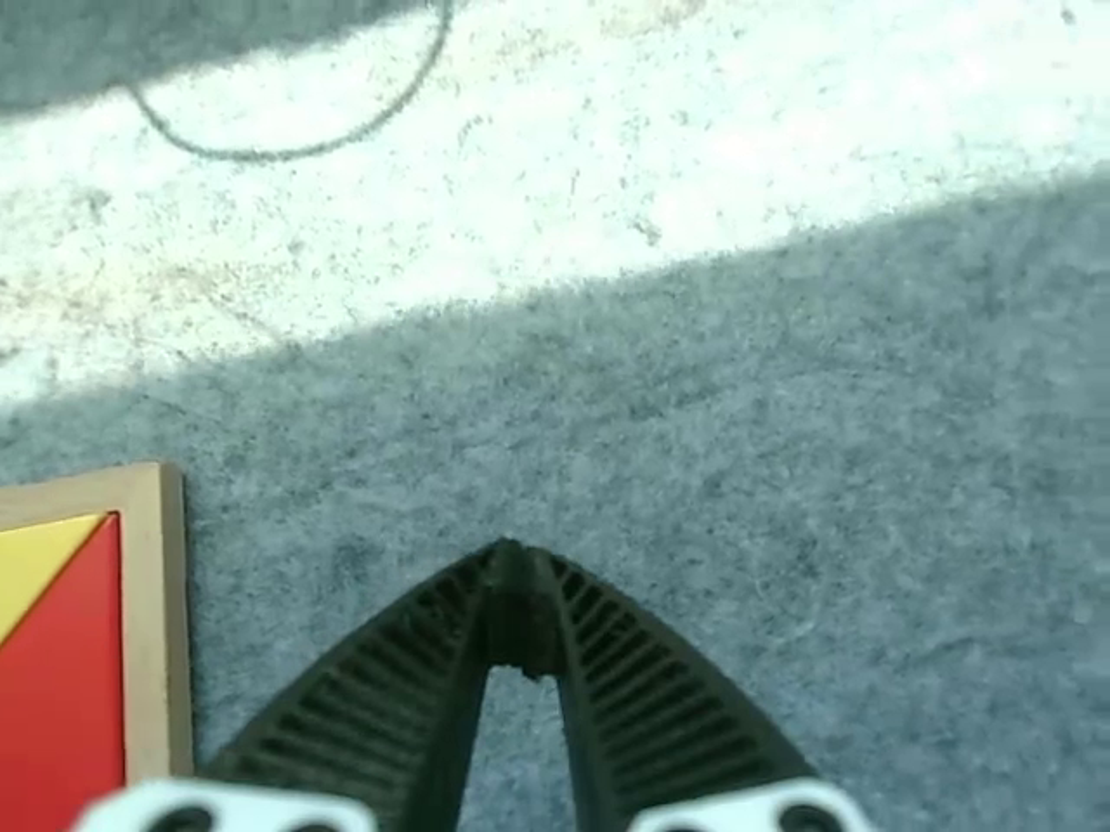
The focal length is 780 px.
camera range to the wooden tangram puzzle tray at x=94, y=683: 16 cm
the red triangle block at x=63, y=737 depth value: 16 cm
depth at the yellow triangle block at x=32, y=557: 17 cm
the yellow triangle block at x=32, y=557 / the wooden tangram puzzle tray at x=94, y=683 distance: 3 cm
